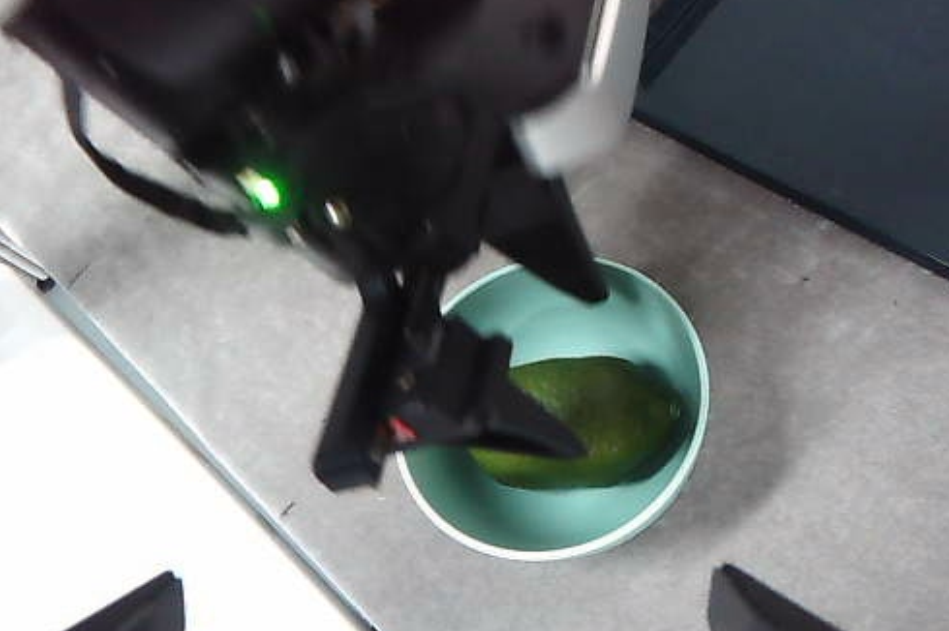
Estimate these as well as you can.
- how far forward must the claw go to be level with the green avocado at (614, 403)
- Roughly 19.4 centimetres
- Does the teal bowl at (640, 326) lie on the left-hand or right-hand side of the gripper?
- Right
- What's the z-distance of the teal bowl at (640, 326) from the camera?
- Roughly 34.3 centimetres
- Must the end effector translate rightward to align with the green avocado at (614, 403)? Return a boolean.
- True
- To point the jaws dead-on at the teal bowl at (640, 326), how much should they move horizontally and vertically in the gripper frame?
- Right 7.5 centimetres, then down 3.0 centimetres
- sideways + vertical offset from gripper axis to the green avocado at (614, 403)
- Right 6.1 centimetres, then down 5.1 centimetres
